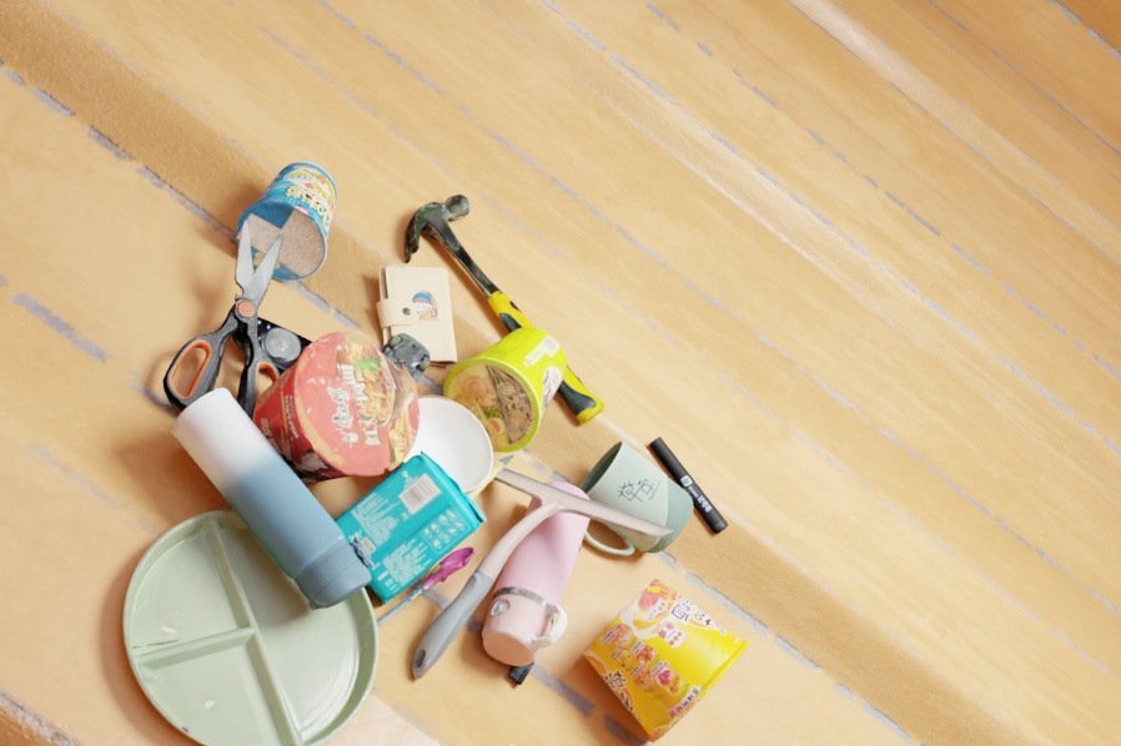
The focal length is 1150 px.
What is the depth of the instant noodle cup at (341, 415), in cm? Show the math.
Edge pixels: (253, 415), (419, 414)
Physical span ≈ 15.7 cm
Apparent span = √((419 − 253)² + (415 − 414)²) = 166 px
Depth = focal length × physical span / apparent span = 1150 × 15.7 / 166 = 108.8 cm
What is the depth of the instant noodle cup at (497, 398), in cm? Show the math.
Edge pixels: (477, 419), (559, 344)
Physical span ≈ 12.1 cm
Apparent span = √((559 − 477)² + (419 − 344)²) = 111 px
Depth = focal length × physical span / apparent span = 1150 × 12.1 / 111 = 125.4 cm
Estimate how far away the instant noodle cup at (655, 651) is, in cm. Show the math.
Edge pixels: (743, 640), (647, 739)
Physical span ≈ 13.6 cm
Apparent span = √((743 − 647)² + (739 − 640)²) = 138 px
Depth = focal length × physical span / apparent span = 1150 × 13.6 / 138 = 113.3 cm
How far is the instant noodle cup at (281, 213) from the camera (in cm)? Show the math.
Edge pixels: (291, 163), (291, 280)
Physical span ≈ 12.6 cm
Apparent span = 280 − 163 = 117 px
Depth = focal length × physical span / apparent span = 1150 × 12.6 / 117 = 123.8 cm
